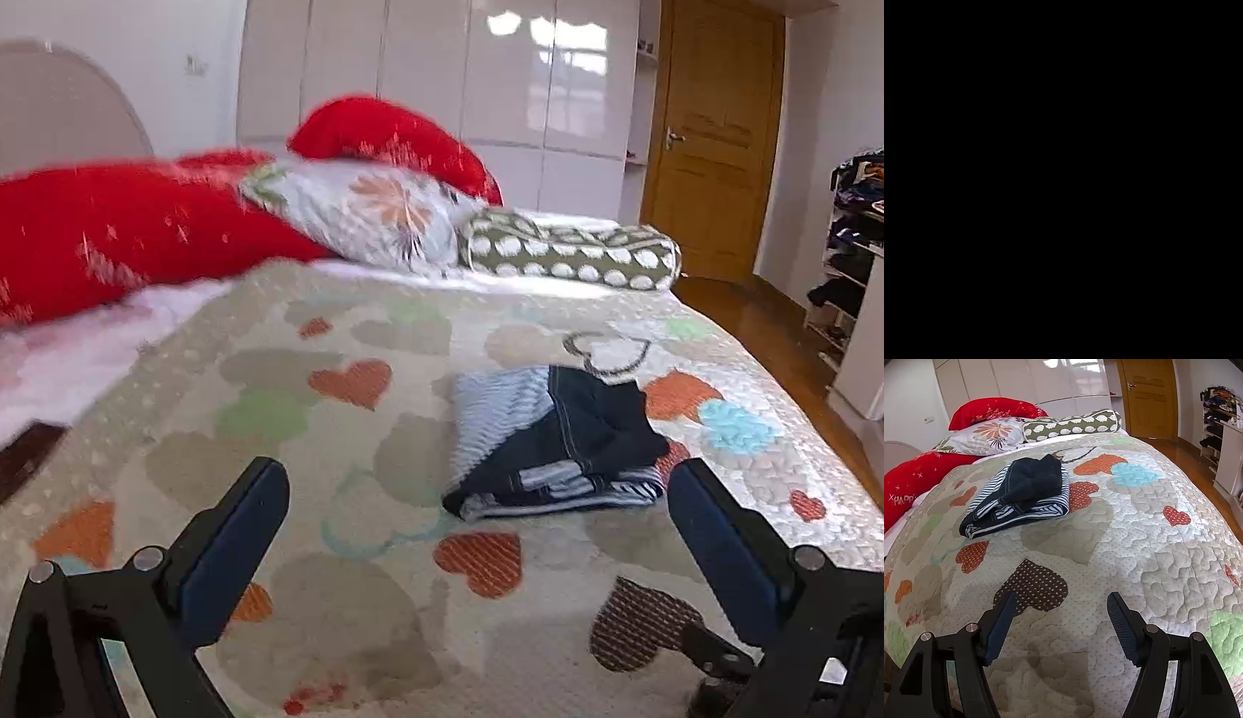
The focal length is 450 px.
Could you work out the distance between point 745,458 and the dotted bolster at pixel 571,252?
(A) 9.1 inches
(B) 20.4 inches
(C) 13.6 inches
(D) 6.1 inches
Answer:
B
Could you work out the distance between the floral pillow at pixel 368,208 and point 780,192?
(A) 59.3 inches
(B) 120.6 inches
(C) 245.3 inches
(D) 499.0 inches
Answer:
B
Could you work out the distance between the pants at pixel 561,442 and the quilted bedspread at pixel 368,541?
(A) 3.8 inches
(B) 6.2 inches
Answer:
B
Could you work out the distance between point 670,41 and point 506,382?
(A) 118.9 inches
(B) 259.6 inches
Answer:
A
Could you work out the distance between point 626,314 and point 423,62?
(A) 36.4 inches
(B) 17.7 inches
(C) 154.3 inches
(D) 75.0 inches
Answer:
D
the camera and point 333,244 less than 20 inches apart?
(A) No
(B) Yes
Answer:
A
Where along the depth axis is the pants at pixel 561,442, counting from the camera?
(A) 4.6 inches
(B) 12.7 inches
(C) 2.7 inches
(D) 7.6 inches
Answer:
B
